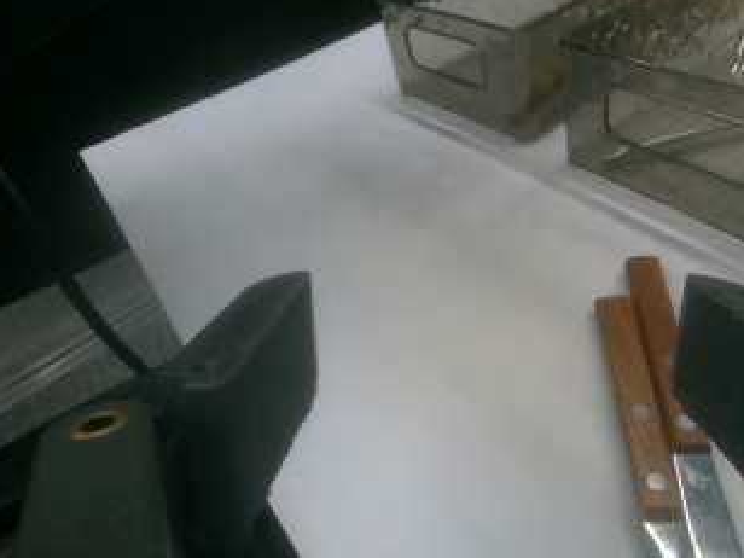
### Please work out how wide the handle at (614,310) is. Tell me briefly.
Just about 0.014 m.

### Depth estimate for the handle at (614,310), please. Tell me briefly.
I'd say 0.228 m.

